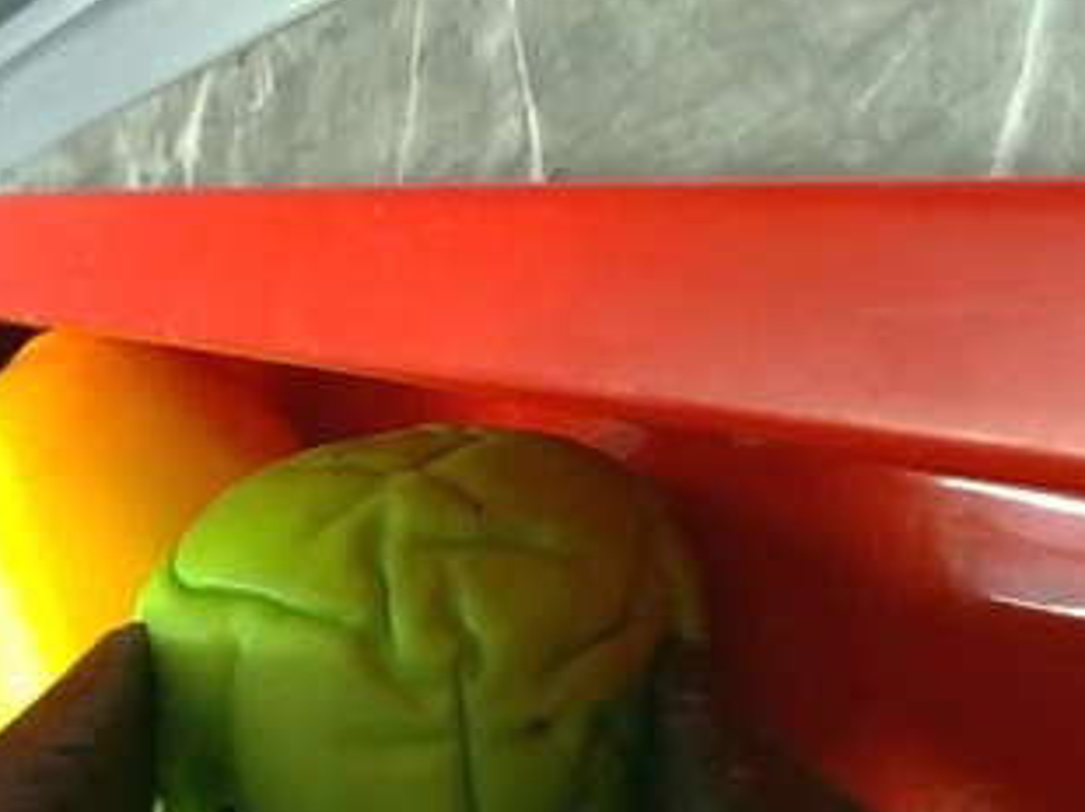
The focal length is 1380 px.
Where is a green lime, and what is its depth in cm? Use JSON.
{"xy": [425, 733], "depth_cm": 12.0}
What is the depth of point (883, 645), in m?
0.147
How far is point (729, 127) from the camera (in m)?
0.168
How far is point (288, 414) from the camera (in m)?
0.209
